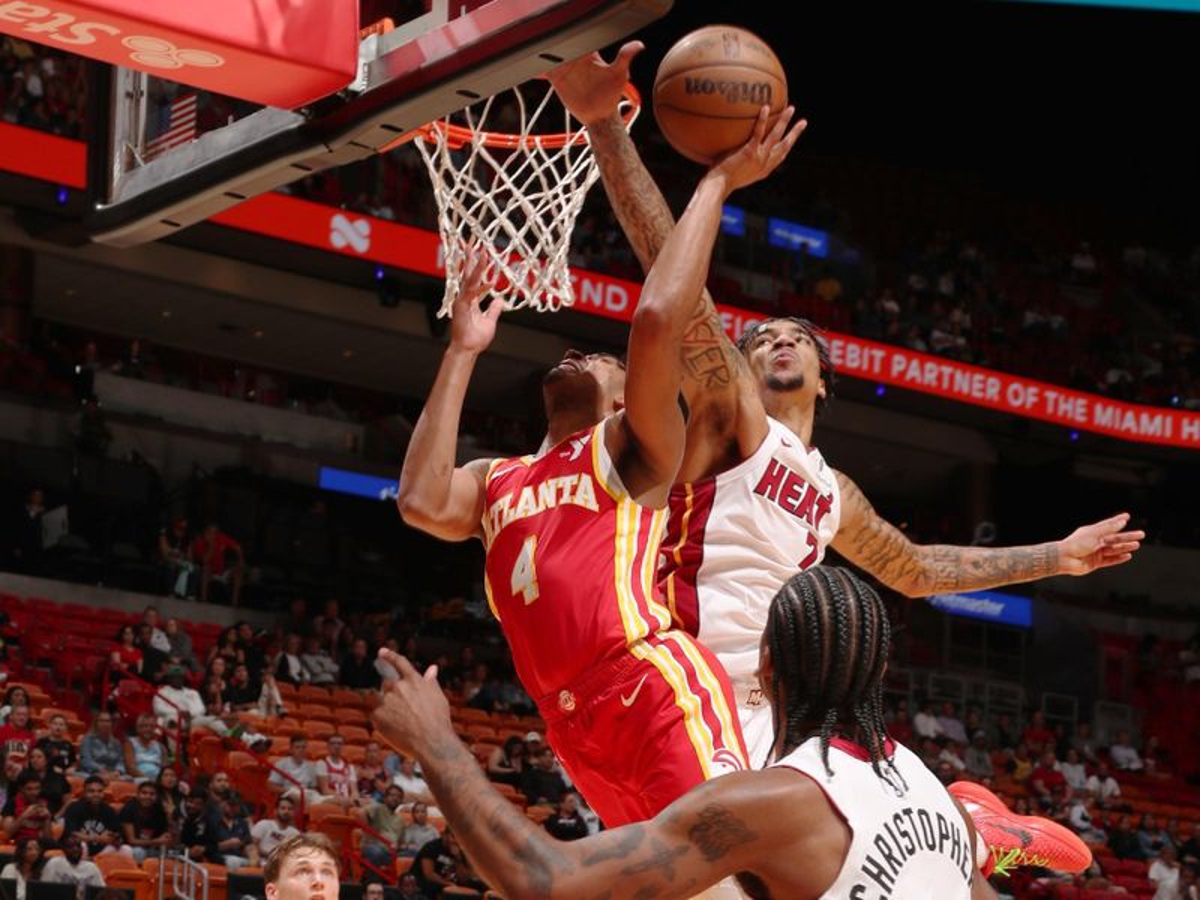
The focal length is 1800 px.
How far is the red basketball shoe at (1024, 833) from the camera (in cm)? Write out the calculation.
Edge pixels: (947, 788), (1092, 861)
Actual size parallel to the image plane: about 44.2 cm
Size in pixels = sqrt((1092 - 947)^2 + (861 - 788)^2) = 162 px
Distance = focal length * actual size / size in pixels = 1800 * 44.2 / 162 = 491.1 cm
